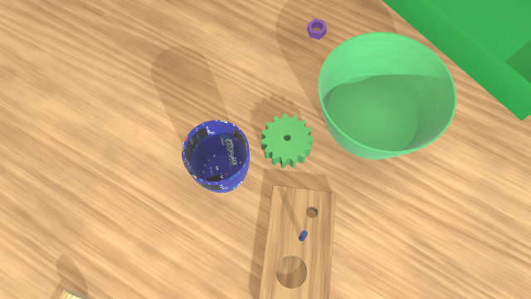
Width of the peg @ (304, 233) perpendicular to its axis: 0.004 metres
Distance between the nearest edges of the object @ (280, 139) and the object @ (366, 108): 0.012 metres
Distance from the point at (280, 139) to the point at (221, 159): 0.052 metres
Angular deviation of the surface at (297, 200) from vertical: 90°
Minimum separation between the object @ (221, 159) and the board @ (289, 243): 0.023 metres
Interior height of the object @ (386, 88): 0.045 metres
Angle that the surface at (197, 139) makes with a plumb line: 3°
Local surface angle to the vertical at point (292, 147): 90°
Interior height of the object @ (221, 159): 0.050 metres
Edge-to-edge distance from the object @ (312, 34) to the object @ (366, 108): 0.046 metres
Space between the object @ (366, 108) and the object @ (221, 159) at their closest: 0.062 metres
